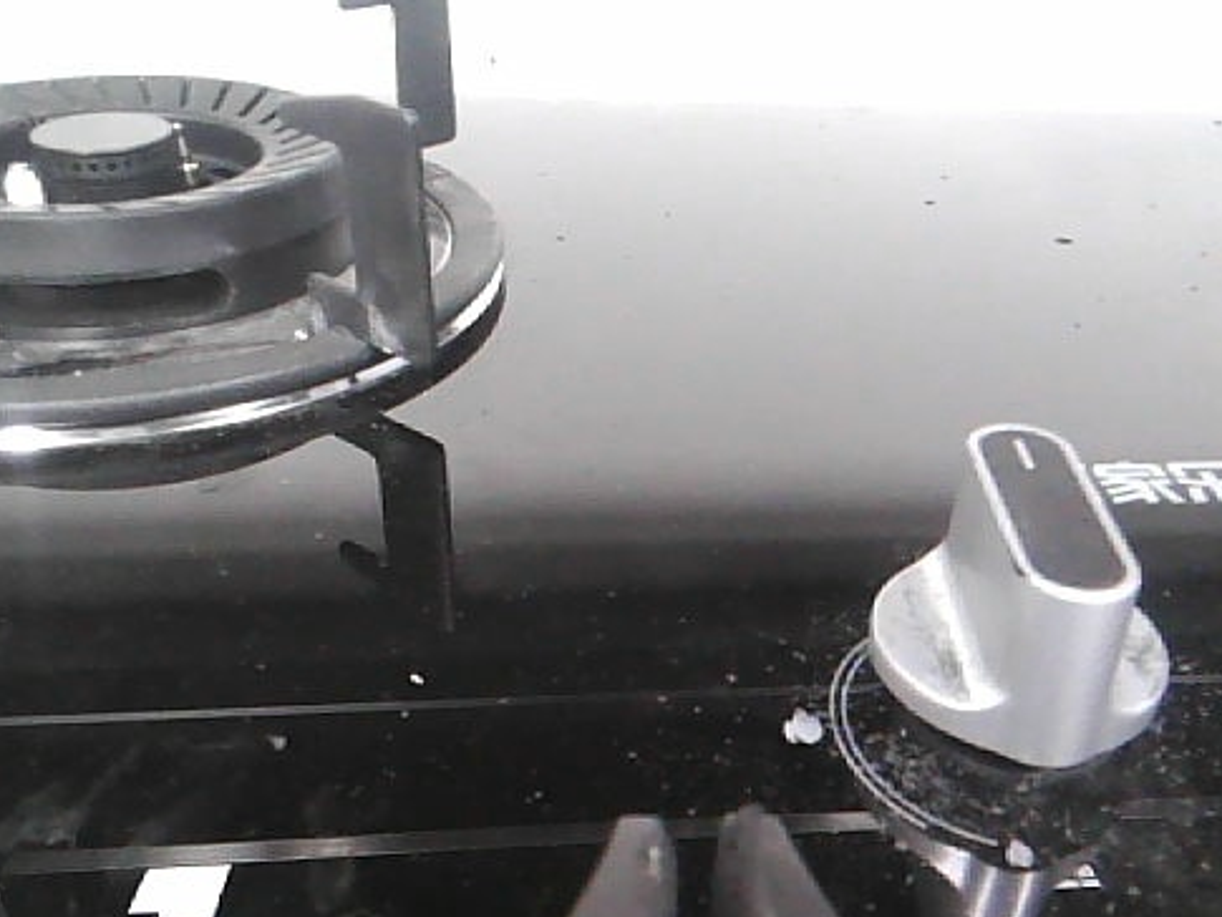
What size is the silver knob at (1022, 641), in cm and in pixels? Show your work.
Real size ≈ 3.8 cm
Opposite edges: (965, 741), (1105, 501)
Size in the image = √((1105 - 965)² + (741 - 501)²) = 278 px
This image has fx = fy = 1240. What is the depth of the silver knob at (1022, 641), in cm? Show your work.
Distance = focal length × real size / size in the image = 1240 × 3.8 / 278 = 16.9 cm
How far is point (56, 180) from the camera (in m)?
0.299
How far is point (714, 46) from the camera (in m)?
0.566
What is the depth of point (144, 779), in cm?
18.2
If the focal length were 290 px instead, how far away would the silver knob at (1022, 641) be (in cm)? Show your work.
Distance = focal length × real size / size in the image = 290 × 3.8 / 278 = 4.0 cm
